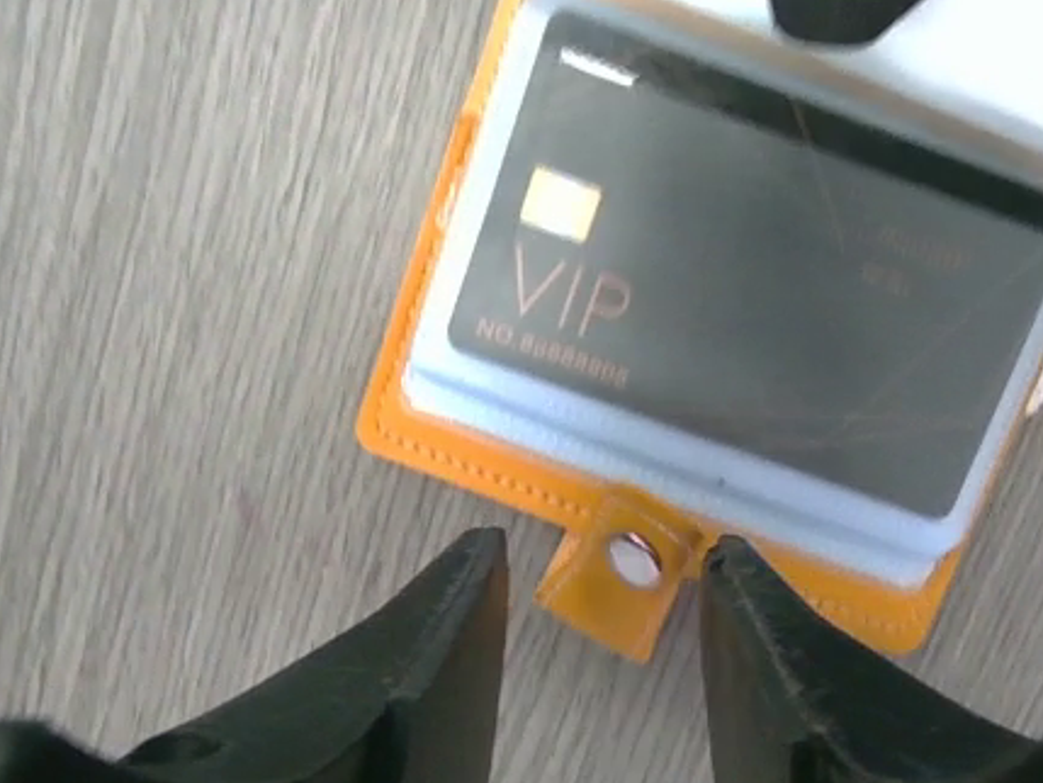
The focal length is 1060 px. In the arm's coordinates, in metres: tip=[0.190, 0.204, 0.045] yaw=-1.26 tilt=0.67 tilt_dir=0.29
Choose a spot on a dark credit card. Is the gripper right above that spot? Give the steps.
Dark credit card: at (754, 271)
Going straight down, the gripper lands at: (595, 504)
Error right in the image: about 0.025 m
Error up in the image: about 0.039 m
Image right, in the arm's axes = (cos(yaw), sin(yaw)) = (cos(-1.26), sin(-1.26)) = (0.306, -0.952)
Image up, in the arm's axes = (-sin(yaw), cos(yaw)) = (0.952, 0.306)
Move = error right * image right + error up * image up = 0.025 * (0.306, -0.952) + 0.039 * (0.952, 0.306) = (0.045, -0.012) m
Goal = tip + move = (0.190, 0.204) + (0.045, -0.012) = (0.235, 0.192) m
Distance to move = sqrt(0.045^2 + (-0.012)^2) = 0.047 m
Lined up (within 0.02 m)? 0.047 >= 0.02, so no
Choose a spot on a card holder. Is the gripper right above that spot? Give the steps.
Card holder: at (662, 373)
Going straight down, the gripper lands at: (595, 504)
Error right in the image: about 0.011 m
Error up in the image: about 0.023 m
Image right, in the arm's axes = (cos(yaw), sin(yaw)) = (cos(-1.26), sin(-1.26)) = (0.306, -0.952)
Image up, in the arm's axes = (-sin(yaw), cos(yaw)) = (0.952, 0.306)
Move = error right * image right + error up * image up = 0.011 * (0.306, -0.952) + 0.023 * (0.952, 0.306) = (0.025, -0.003) m
Goal = tip + move = (0.190, 0.204) + (0.025, -0.003) = (0.215, 0.201) m
Distance to move = sqrt(0.025^2 + (-0.003)^2) = 0.025 m
Lined up (within 0.02 m)? 0.025 >= 0.02, so no
